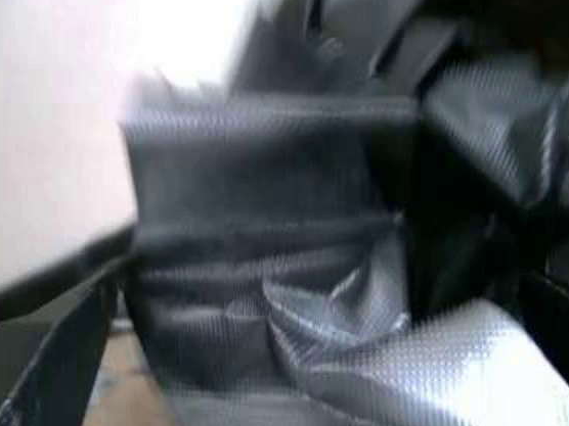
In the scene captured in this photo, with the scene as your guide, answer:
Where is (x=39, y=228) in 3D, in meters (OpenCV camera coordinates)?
(-0.244, 0.012, 0.493)

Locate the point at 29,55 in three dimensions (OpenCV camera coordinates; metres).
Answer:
(-0.222, -0.102, 0.441)

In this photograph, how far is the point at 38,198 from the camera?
484 mm

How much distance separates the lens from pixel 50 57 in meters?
0.451

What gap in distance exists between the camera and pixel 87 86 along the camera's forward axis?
47.5 cm

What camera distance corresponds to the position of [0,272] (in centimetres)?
48.7

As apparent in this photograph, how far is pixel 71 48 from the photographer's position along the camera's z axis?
457 mm

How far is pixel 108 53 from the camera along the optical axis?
0.476 meters

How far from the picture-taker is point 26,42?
0.437 meters

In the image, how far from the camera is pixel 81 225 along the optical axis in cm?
51.5

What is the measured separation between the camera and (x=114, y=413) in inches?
17.34

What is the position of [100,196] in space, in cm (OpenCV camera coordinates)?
(-18.9, -1.1, 51.5)
